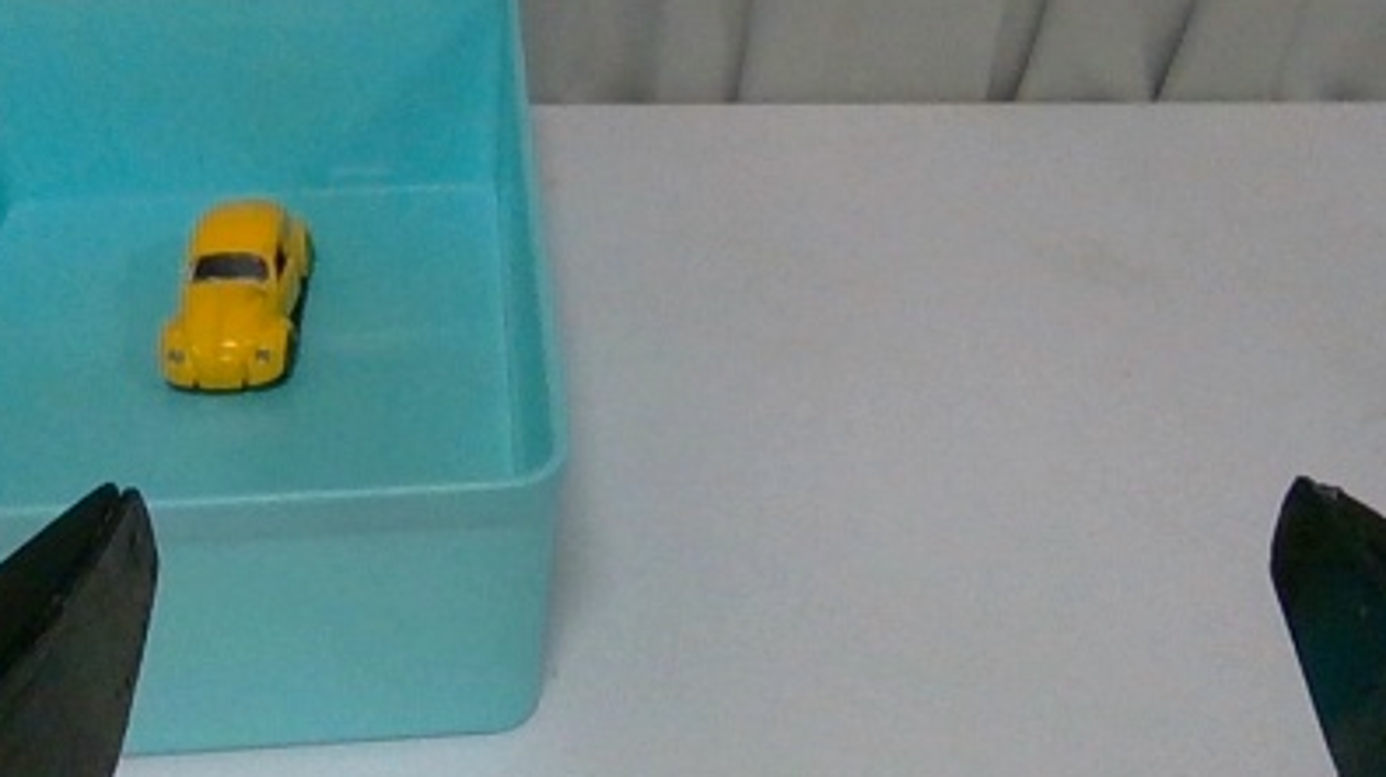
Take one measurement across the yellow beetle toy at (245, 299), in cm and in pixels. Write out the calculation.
Physical size ≈ 4.2 cm
Opposite edges: (181, 287), (298, 309)
Size in pixels = √((298 - 181)² + (309 - 287)²) = 119 px
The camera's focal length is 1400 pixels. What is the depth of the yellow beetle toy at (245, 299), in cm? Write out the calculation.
Depth = focal length × physical size / size in pixels = 1400 × 4.2 / 119 = 49.4 cm
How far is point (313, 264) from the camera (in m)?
0.569
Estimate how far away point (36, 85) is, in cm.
57.4
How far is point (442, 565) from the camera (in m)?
0.334
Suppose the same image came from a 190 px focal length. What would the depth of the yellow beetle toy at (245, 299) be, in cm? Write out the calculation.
Depth = focal length × physical size / size in pixels = 190 × 4.2 / 119 = 6.7 cm
